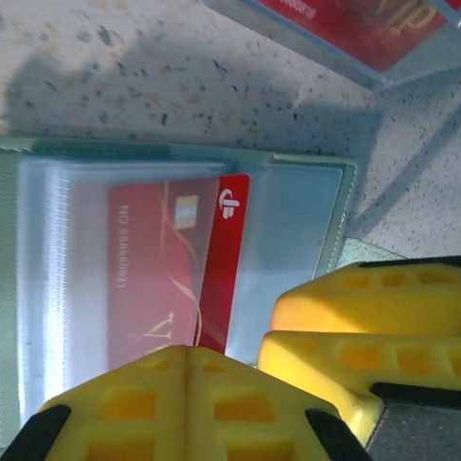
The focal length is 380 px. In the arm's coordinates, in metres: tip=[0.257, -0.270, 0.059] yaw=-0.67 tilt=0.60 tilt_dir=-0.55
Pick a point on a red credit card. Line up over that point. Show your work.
Red credit card: pixel (225, 259)
Where the gripper would land: (125, 301)
Error right in the image: about 0.040 m
Error up in the image: about 0.005 m
Image right, in the arm's axes = (cos(yaw), sin(yaw)) = (cos(-0.67), sin(-0.67)) = (0.784, -0.621)
Image up, in the arm's axes = (-sin(yaw), cos(yaw)) = (0.621, 0.784)
Move = error right * image right + error up * image up = 0.040 * (0.784, -0.621) + 0.005 * (0.621, 0.784) = (0.034, -0.021) m
Goal = tip + move = (0.257, -0.270) + (0.034, -0.021) = (0.291, -0.291) m
Distance to move = sqrt(0.034^2 + (-0.021)^2) = 0.040 m
Lined up before the move (within 0.02 m)? 0.040 >= 0.02, so no
